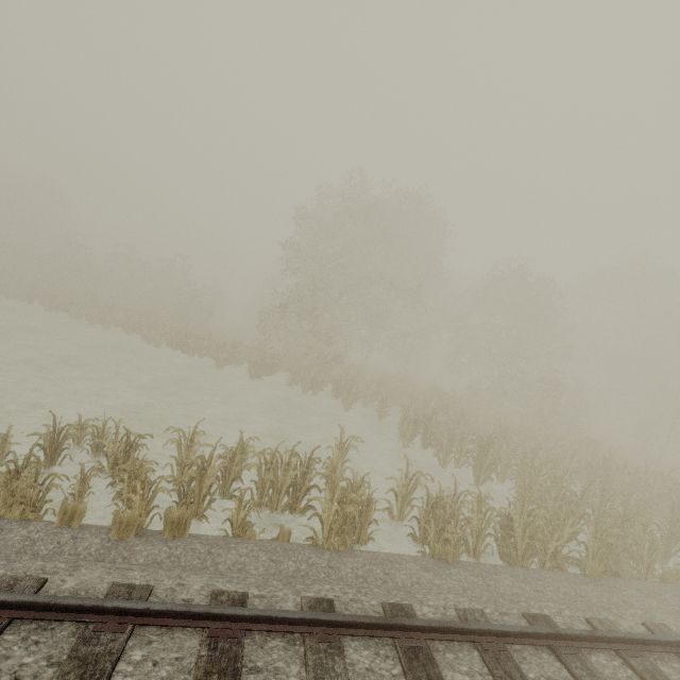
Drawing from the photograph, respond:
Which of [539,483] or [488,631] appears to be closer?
[488,631]

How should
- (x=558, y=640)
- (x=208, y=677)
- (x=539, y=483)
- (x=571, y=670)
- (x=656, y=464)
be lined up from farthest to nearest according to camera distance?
(x=656, y=464), (x=539, y=483), (x=558, y=640), (x=571, y=670), (x=208, y=677)

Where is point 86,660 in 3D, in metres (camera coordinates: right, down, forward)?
(-2.56, 3.23, 3.43)

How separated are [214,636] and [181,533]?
2184 mm

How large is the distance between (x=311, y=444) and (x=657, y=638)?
9.93 m

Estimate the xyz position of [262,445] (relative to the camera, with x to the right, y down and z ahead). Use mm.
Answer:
(-2751, 3775, 12141)

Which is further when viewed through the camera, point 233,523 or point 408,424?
point 408,424

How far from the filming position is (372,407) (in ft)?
67.5

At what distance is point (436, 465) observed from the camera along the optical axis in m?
13.8

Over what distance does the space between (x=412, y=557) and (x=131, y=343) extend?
77.2 feet

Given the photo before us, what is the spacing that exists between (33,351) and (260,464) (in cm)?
1693

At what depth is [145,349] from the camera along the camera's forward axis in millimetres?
22969

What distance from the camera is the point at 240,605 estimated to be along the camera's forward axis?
445 cm

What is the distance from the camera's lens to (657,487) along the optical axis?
41.9 ft

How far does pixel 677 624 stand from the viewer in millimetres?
6230

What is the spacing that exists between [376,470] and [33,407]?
11648mm

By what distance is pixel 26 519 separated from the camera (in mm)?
5484

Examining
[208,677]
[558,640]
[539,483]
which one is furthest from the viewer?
[539,483]

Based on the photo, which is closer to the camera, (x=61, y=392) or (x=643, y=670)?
(x=643, y=670)

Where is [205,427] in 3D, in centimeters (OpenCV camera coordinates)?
(-497, 324, 1257)

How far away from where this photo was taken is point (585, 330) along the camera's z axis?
114ft
